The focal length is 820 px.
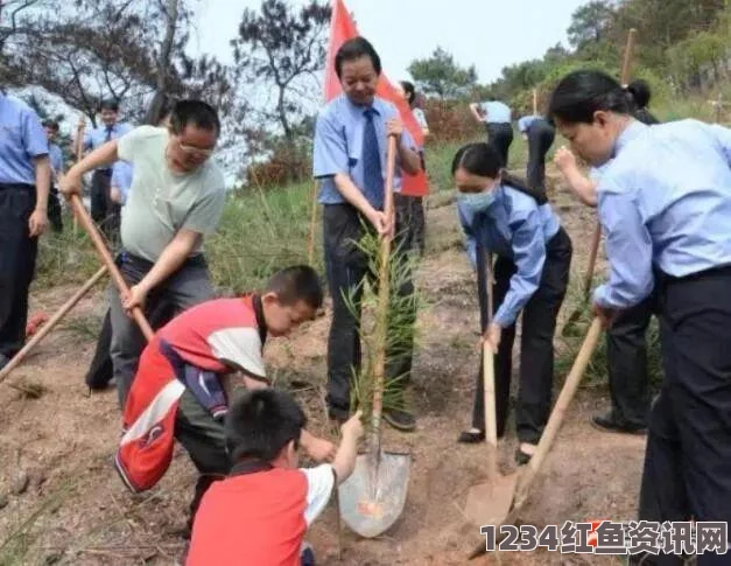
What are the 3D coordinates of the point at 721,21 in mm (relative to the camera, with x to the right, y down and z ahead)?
(5548, -4074, 12867)

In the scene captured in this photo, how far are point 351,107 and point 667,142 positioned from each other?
1961 millimetres

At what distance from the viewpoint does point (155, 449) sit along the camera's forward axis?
2986mm

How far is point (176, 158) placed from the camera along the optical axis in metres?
3.50

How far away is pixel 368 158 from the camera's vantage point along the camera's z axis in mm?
4180

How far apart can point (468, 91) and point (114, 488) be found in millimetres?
24664

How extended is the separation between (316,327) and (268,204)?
2.66m

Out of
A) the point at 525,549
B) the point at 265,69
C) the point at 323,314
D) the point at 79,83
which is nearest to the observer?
the point at 525,549

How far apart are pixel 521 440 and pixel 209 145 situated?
196 centimetres

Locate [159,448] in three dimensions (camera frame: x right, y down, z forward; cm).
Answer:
(-75, 60, 299)

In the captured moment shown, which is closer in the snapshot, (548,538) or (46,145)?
(548,538)

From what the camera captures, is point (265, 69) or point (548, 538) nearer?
point (548, 538)

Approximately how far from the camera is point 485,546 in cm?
309

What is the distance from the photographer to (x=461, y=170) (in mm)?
3621

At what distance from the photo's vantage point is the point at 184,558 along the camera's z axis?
3201 millimetres

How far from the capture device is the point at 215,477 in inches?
126

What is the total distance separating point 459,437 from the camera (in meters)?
4.04

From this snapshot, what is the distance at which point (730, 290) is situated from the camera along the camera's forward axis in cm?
246

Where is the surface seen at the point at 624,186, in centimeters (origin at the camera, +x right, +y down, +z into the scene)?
(78, -29, 247)

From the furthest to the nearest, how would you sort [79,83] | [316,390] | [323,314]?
1. [79,83]
2. [323,314]
3. [316,390]

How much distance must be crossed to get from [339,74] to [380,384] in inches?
61.3

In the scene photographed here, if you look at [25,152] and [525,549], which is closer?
[525,549]

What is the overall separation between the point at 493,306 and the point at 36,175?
9.14 feet
